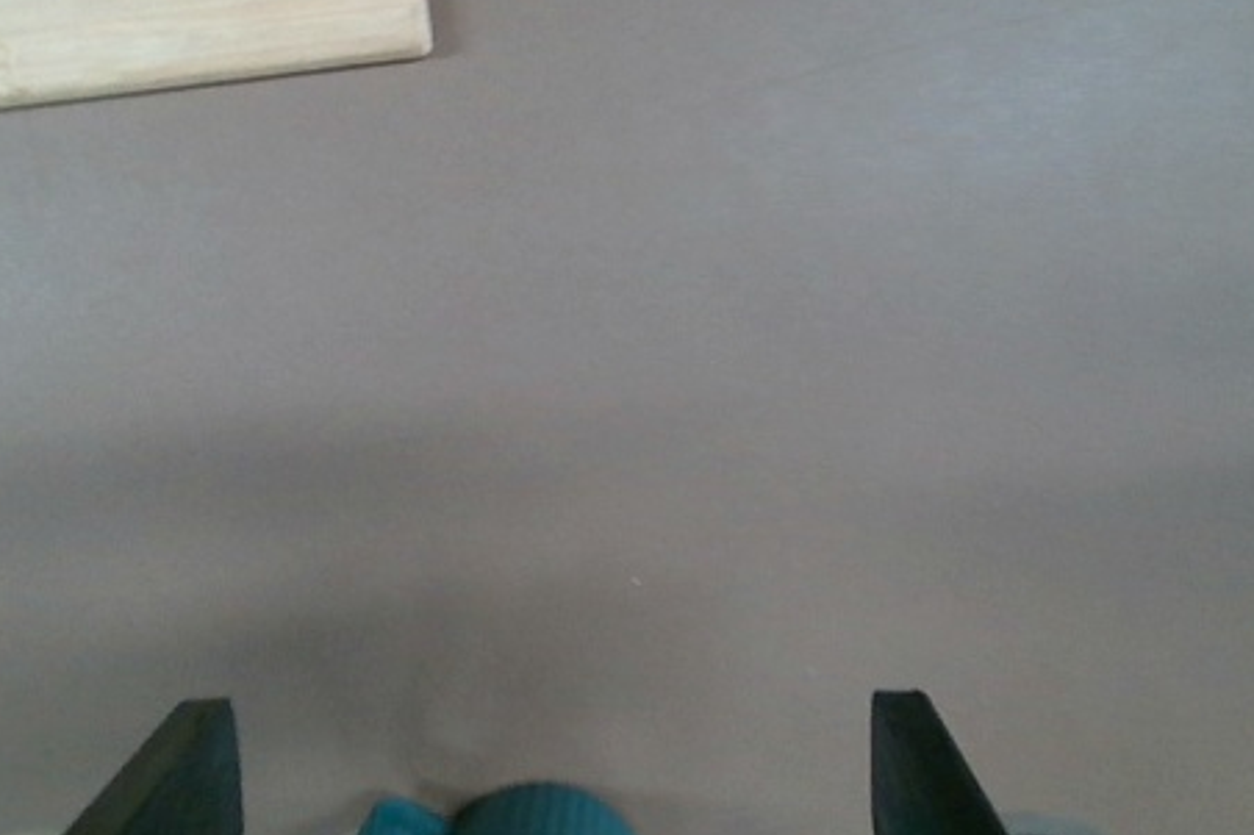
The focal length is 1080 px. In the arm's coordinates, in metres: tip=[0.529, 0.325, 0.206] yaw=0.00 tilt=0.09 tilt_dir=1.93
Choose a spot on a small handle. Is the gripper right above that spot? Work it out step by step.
Small handle: at (403, 833)
Where the gripper would land: (610, 475)
Offset right in the image ≈ -0.070 m
Offset up in the image ≈ -0.118 m
Image right, in the arm's axes = (cos(yaw), sin(yaw)) = (cos(0.00), sin(0.00)) = (1.000, 0.000)
Image up, in the arm's axes = (-sin(yaw), cos(yaw)) = (0.000, 1.000)
Move = offset right · image right + offset up · image up = -0.070 · (1.000, 0.000) + (-0.118) · (0.000, 1.000) = (-0.070, -0.118) m
New position = tip + move = (0.529, 0.325) + (-0.070, -0.118) = (0.459, 0.207) m
Distance to move = √((-0.070)² + (-0.118)²) = 0.137 m
Lined up (within 0.02 m)? 0.137 ≥ 0.02, so no
